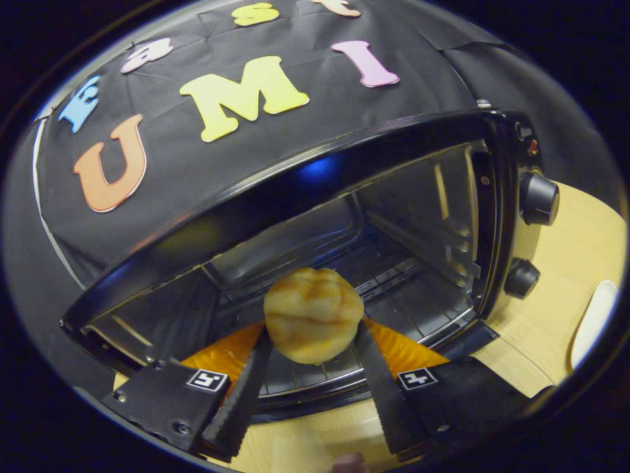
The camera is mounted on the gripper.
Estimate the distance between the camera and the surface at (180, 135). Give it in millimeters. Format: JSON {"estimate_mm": 477}
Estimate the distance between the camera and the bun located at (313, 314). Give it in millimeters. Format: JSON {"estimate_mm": 116}
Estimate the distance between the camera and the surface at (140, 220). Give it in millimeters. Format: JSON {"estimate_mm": 464}
